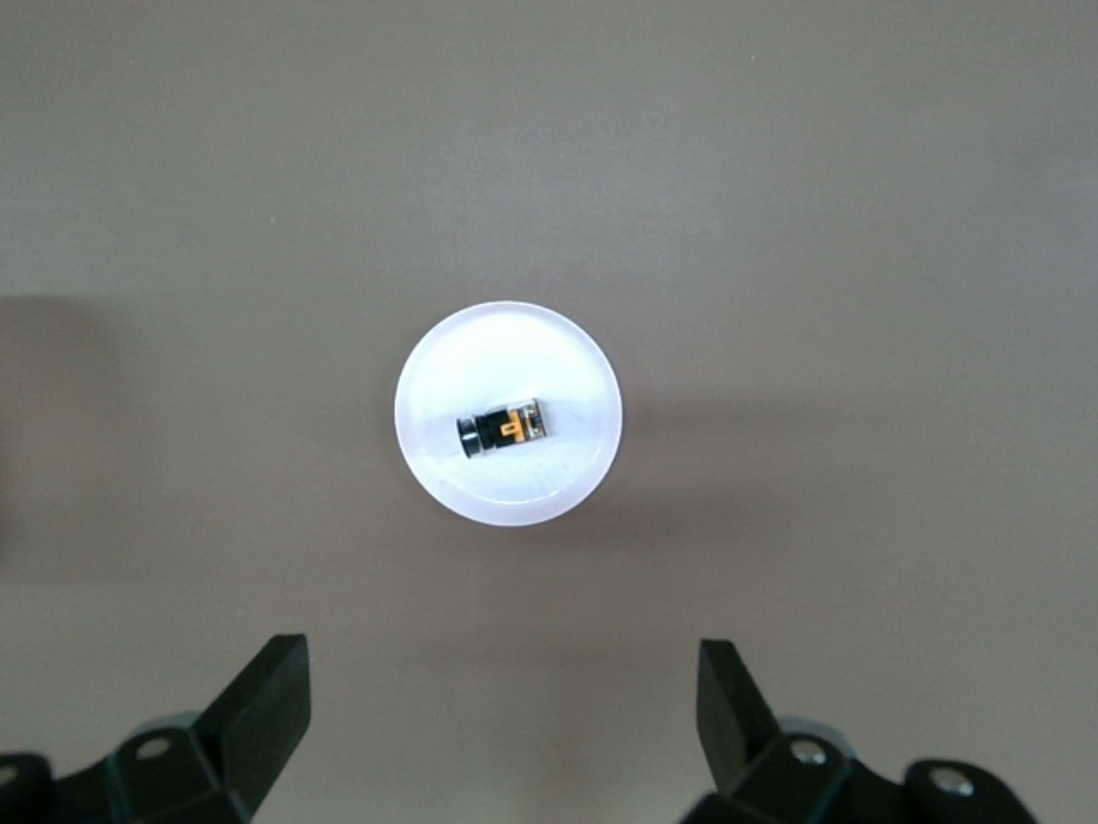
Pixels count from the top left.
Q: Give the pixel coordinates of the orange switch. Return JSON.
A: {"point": [501, 430]}
